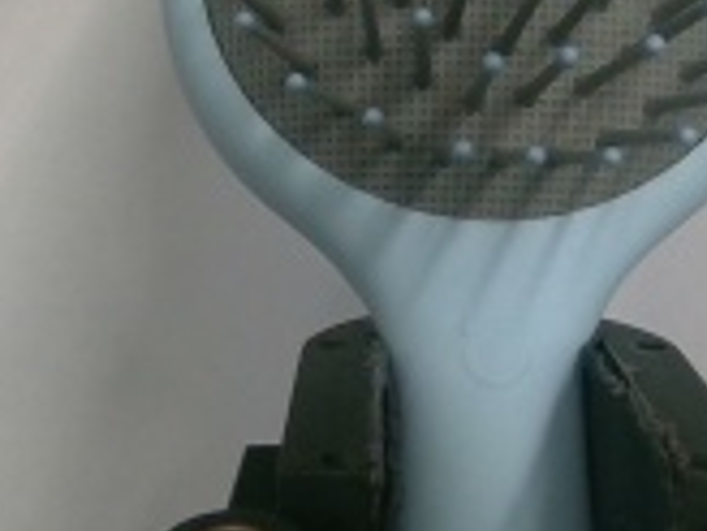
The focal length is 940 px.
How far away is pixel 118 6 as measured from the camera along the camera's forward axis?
21.2 cm

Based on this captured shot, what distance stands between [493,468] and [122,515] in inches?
4.27

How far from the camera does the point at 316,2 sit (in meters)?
0.089

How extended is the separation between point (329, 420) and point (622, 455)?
0.026 meters

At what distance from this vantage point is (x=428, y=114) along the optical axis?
88 millimetres

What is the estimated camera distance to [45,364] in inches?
7.37

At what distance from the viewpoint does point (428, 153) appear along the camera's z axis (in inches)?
3.49

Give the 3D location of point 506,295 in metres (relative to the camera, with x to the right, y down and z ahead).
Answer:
(0.015, 0.003, 0.089)

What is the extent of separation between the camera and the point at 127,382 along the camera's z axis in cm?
18.4

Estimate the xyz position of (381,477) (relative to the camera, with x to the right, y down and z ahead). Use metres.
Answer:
(0.002, 0.018, 0.079)

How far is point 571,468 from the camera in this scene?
0.089 metres

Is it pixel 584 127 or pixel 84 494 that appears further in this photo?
pixel 84 494

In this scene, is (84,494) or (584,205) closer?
(584,205)

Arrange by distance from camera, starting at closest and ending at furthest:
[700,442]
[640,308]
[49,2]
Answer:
[700,442], [640,308], [49,2]

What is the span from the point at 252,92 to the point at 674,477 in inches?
2.00

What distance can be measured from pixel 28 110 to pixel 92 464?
78mm

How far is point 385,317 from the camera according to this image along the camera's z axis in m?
0.091

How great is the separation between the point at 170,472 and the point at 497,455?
0.341 feet

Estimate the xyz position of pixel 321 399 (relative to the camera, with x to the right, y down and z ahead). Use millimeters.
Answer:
(-3, 12, 85)

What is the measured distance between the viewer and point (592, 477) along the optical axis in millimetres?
89

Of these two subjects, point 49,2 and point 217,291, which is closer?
point 217,291

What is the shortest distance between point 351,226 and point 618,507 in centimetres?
3.6

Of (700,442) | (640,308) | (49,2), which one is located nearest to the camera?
(700,442)
